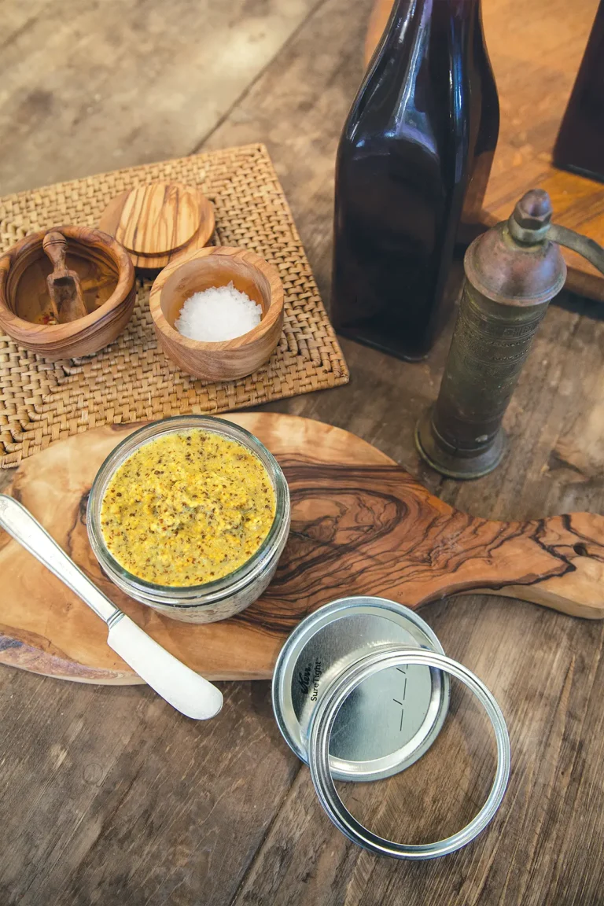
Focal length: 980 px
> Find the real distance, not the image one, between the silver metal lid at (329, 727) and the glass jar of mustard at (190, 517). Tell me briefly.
Close to 4.3 in.
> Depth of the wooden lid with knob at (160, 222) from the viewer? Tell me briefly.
Estimated at 22.4 in.
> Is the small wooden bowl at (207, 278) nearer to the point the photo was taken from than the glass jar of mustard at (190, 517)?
no
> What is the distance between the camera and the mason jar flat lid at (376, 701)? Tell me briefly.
The camera is 17.5 in from the mason jar flat lid at (376, 701).
